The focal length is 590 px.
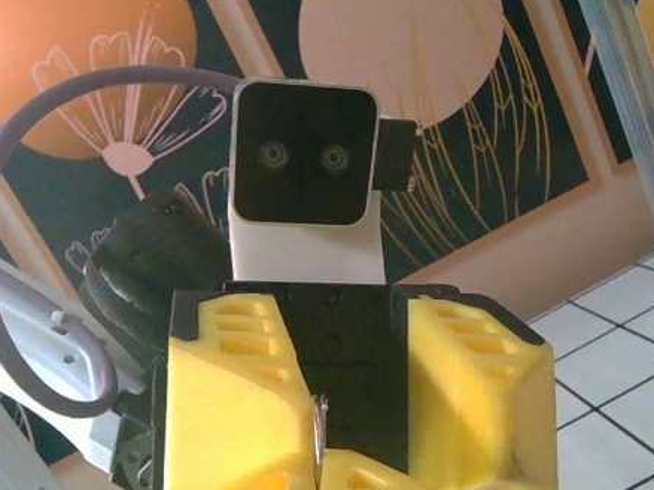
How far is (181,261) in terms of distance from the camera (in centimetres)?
24.4

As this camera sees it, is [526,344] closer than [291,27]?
Yes

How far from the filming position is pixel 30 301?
1.022ft

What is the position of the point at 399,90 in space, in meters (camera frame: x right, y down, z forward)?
(0.090, -0.192, 0.742)

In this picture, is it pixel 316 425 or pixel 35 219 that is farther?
pixel 35 219

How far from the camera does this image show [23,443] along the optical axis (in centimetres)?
43.2

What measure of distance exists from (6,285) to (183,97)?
0.43 meters

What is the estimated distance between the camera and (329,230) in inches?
7.30

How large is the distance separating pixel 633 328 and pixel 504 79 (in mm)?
340

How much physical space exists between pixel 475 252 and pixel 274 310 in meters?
0.68

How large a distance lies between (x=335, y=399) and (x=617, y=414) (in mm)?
457

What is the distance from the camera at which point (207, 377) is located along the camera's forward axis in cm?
10.8

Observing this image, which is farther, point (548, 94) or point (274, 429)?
point (548, 94)

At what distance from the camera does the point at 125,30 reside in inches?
26.57

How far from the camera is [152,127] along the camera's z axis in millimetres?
698

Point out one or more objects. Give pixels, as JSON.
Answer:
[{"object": "keyring", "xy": [318, 422]}]

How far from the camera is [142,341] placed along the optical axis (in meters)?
0.25

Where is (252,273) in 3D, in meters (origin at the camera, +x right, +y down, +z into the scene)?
(-0.023, 0.009, 0.183)
